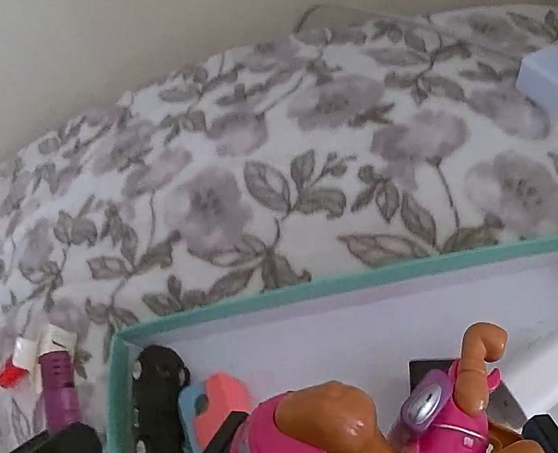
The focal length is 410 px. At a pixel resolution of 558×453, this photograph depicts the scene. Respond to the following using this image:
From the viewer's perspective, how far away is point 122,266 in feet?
1.000

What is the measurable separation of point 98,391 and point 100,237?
0.424ft

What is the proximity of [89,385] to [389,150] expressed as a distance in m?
0.271

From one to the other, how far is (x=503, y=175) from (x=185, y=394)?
23.3 cm

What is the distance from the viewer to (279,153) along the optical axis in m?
0.302

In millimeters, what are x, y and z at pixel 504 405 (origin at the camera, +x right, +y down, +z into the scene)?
(93, 74, 140)

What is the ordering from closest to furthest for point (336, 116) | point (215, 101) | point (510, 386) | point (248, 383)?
point (510, 386)
point (248, 383)
point (336, 116)
point (215, 101)

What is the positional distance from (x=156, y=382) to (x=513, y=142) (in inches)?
10.72

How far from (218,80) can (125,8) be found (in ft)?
0.530

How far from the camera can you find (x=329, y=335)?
0.704ft

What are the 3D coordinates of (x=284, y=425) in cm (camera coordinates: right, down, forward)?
(0.0, 4.2, 8.1)

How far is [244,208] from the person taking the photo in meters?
0.287

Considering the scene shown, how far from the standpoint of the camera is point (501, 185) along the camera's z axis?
0.754ft

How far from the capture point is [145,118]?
402mm

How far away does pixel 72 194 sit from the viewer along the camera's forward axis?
386 mm

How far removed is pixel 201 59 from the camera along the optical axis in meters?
0.455

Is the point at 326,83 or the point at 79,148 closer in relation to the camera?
the point at 326,83

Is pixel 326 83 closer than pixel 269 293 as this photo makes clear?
No

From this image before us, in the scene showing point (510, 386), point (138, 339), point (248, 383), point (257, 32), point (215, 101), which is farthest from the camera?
point (257, 32)

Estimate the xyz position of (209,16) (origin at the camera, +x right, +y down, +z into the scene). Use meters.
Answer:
(-0.089, -0.234, 0.413)

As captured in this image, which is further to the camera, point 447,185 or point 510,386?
point 447,185

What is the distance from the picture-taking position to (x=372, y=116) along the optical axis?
29.3cm

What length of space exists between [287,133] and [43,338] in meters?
0.240
